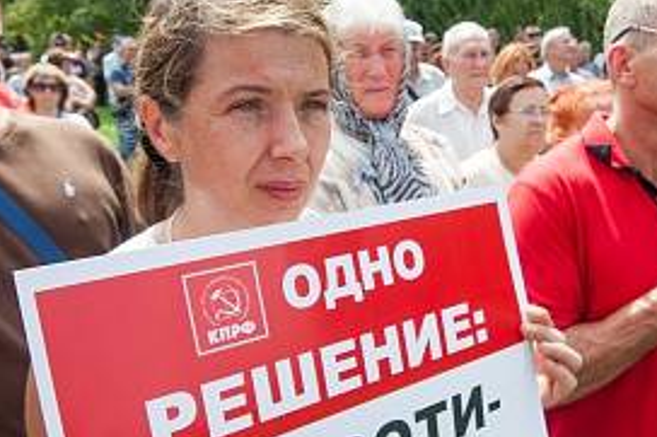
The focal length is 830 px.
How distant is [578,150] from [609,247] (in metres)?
0.24

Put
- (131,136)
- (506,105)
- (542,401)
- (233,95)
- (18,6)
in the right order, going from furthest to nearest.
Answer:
(18,6), (131,136), (506,105), (542,401), (233,95)

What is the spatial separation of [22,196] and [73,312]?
3.63 ft

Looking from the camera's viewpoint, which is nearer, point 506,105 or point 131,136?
point 506,105

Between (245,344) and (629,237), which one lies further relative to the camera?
(629,237)

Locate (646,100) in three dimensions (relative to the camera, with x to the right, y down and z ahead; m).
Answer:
(0.73, -0.27, 1.83)

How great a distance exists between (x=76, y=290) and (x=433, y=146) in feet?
8.21

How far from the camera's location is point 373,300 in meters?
1.27

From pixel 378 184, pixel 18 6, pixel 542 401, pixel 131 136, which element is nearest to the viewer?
pixel 542 401

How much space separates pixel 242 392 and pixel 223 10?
0.55 metres

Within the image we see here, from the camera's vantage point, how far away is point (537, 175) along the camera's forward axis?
1866 mm

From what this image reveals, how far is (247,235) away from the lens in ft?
3.70

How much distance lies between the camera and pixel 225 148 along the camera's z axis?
126cm

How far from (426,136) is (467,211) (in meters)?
2.07

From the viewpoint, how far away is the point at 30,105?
784 cm

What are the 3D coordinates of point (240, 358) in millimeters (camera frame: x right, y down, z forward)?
(-114, 189, 1131)

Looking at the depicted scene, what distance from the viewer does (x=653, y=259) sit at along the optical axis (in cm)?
178

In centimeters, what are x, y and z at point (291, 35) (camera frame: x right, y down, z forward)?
(-5, -27, 127)

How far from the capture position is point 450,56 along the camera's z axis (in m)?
5.41

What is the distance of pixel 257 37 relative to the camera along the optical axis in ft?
4.10

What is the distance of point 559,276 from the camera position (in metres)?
1.75

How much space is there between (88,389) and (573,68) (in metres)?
8.80

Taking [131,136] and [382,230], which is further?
[131,136]
